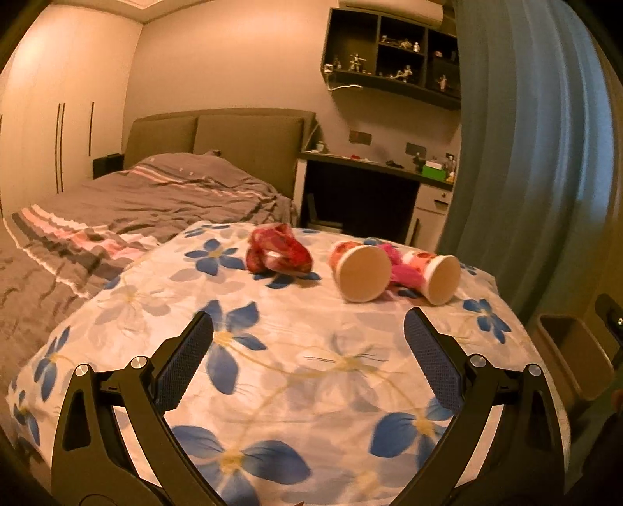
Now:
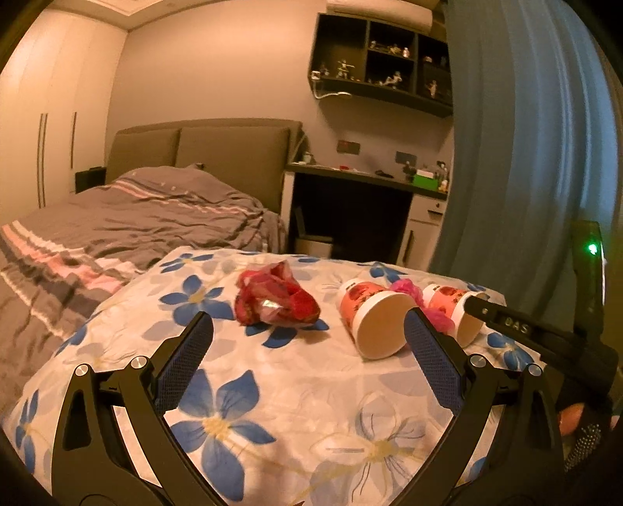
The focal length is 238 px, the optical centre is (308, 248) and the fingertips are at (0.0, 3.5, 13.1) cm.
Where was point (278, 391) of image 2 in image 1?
[273, 315]
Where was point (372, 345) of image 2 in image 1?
[352, 290]
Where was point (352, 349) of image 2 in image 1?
[337, 294]
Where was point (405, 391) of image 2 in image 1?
[376, 326]
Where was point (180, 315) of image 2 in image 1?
[201, 265]
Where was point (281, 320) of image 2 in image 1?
[282, 268]
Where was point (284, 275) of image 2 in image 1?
[286, 233]
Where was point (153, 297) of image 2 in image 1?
[178, 253]
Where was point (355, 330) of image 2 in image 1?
[338, 274]
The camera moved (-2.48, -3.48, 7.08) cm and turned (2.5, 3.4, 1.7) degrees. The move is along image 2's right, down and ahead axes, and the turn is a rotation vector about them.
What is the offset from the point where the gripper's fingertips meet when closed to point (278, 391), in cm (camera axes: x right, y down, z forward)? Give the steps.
In image 1: (273, 315)
Lens distortion: too large to triangulate
Depth by eye ≈ 17.3 cm
Right of the camera ≈ -2.6 cm
Down from the camera ≈ 12.0 cm
Offset = (right, down, depth) − fingertips = (-2.6, 12.0, 17.3) − (0.0, 3.5, 13.1) = (-2.6, 8.5, 4.2) cm
Would the fingertips close on that exact spot? no
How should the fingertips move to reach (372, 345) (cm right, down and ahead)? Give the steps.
In image 1: (352, 290)
Lens distortion: too large to triangulate
Depth by eye ≈ 20.9 cm
Right of the camera ≈ 6.0 cm
Down from the camera ≈ 9.3 cm
Offset = (right, down, depth) − fingertips = (6.0, 9.3, 20.9) − (0.0, 3.5, 13.1) = (6.0, 5.8, 7.8) cm
Would the fingertips close on that exact spot? no
